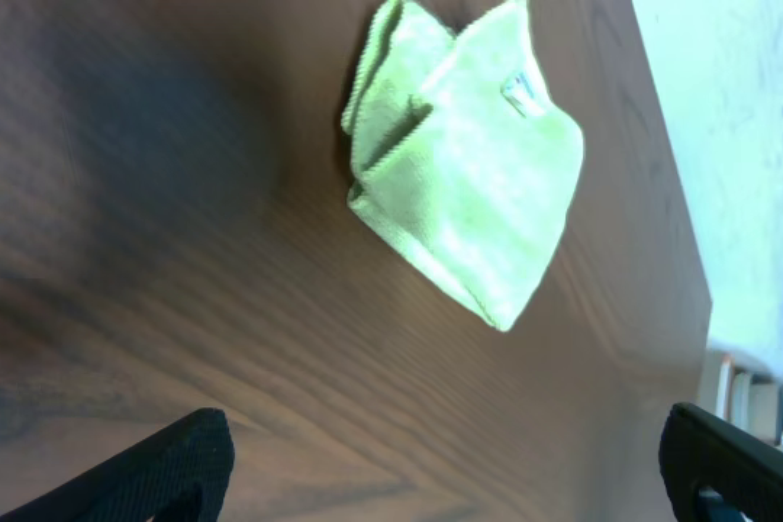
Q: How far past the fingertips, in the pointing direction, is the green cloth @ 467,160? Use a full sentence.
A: Depth-wise, along the approach, the green cloth @ 467,160 lies in front of the fingers by 15.0cm.
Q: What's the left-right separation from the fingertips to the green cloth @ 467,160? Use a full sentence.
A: The left/right gap between the gripper fingers and the green cloth @ 467,160 measures 1.5cm right.
